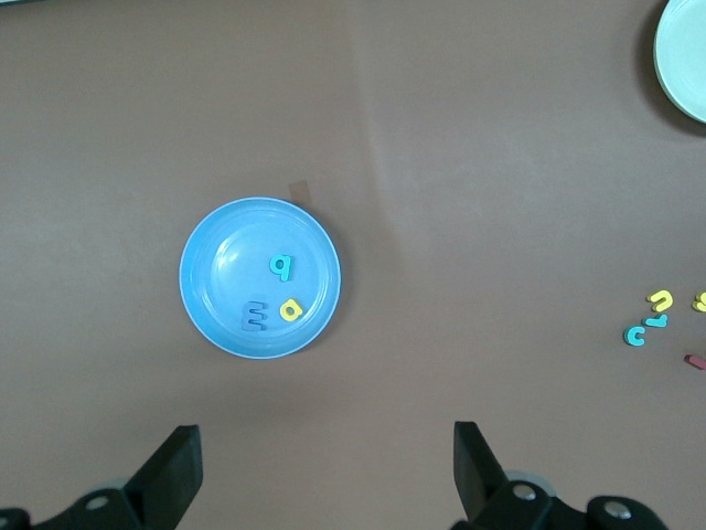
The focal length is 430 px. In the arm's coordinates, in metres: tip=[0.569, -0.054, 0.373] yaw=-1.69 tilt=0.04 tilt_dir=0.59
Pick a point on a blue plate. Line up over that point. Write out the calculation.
Blue plate: pixel (260, 267)
Going straight down, the gripper lands at: (356, 301)
Gap right in the image ≈ -0.120 m
Gap up in the image ≈ 0.046 m
Image right, in the arm's axes = (cos(yaw), sin(yaw)) = (cos(-1.69), sin(-1.69)) = (-0.119, -0.993)
Image up, in the arm's axes = (-sin(yaw), cos(yaw)) = (0.993, -0.119)
Move = gap right * image right + gap up * image up = -0.120 * (-0.119, -0.993) + 0.046 * (0.993, -0.119) = (0.060, 0.114) m
Target = tip + move = (0.569, -0.054) + (0.060, 0.114) = (0.629, 0.060) m
Length of the move = sqrt(0.060^2 + 0.114^2) = 0.129 m
Lined up to begin with (within 0.02 m)? 0.129 >= 0.02, so no
